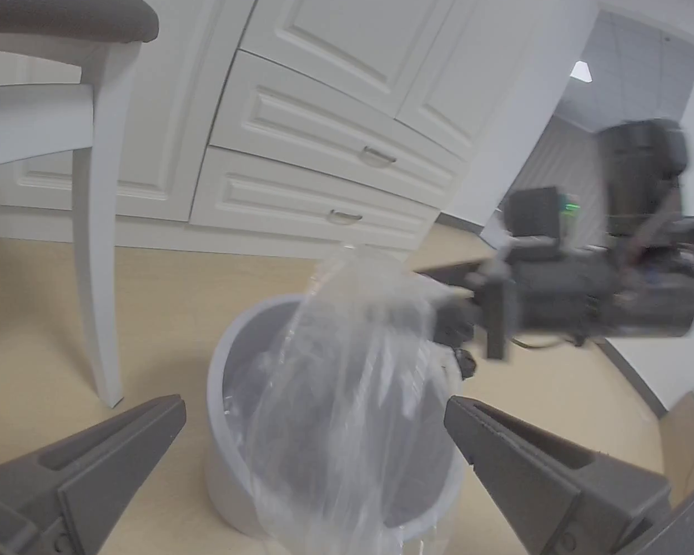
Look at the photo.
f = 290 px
What depth would a depth sensor at the camera report for the spot at pixel <299, 240>?
(1) 43.8 cm (2) 25.2 cm (3) 76.2 cm (4) 14.4 cm
3
Next: the spot at pixel <425, 39> or the spot at pixel <504, 152>, which is closer to the camera?
(1) the spot at pixel <504, 152> (2) the spot at pixel <425, 39>
2
Which has the lower depth value, the spot at pixel <335, 147> or the spot at pixel <165, 344>?
(1) the spot at pixel <335, 147> (2) the spot at pixel <165, 344>
2
Let me know the depth of the spot at pixel <84, 123>.
(1) 11.2 cm (2) 6.4 cm
1
How far is the spot at pixel <293, 110> from where the picture was taken?
(1) 108.5 cm (2) 50.2 cm (3) 73.8 cm (4) 159.4 cm
2
